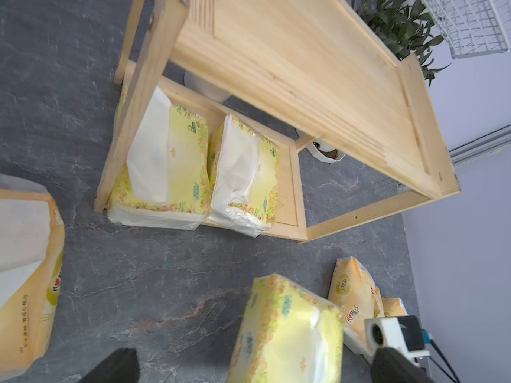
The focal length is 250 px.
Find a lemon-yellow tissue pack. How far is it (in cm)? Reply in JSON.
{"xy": [285, 362], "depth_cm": 20.4}
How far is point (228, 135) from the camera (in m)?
0.31
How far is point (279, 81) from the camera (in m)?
0.14
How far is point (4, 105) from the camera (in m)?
0.24
